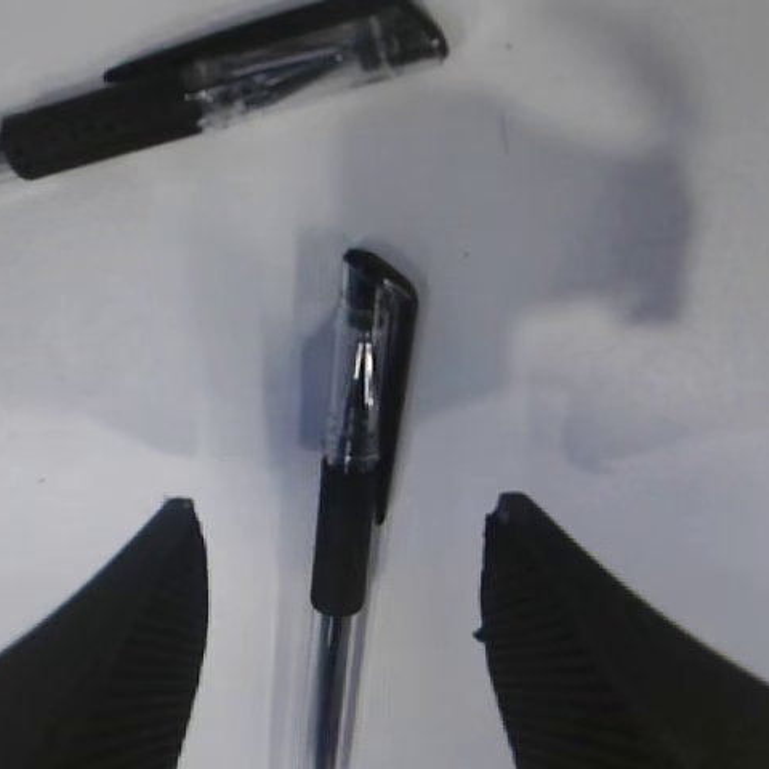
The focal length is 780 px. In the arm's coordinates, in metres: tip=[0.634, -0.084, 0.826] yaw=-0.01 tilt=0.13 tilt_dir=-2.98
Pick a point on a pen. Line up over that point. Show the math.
Pen: pixel (359, 434)
Spot straight below the gripper: (349, 453)
Gap right in the picture ≈ 0.001 m
Gap up in the picture ≈ 0.004 m
Picture right, in the arm's axes = (cos(yaw), sin(yaw)) = (cos(-0.01), sin(-0.01)) = (1.000, -0.010)
Picture up, in the arm's axes = (-sin(yaw), cos(yaw)) = (0.010, 1.000)
Move = gap right · picture right + gap up · picture up = 0.001 · (1.000, -0.010) + 0.004 · (0.010, 1.000) = (0.001, 0.004) m
Target = tip + move = (0.634, -0.084) + (0.001, 0.004) = (0.635, -0.080) m
Length of the move = √(0.001² + 0.004²) = 0.004 m
Lined up to begin with (within 0.02 m)? 0.004 < 0.02, so yes
